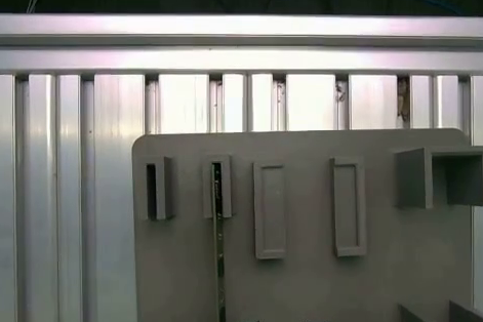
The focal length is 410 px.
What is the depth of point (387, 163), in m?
0.249
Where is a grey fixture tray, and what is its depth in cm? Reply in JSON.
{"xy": [332, 243], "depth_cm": 24.7}
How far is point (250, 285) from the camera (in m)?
0.246
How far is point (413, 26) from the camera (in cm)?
25.7
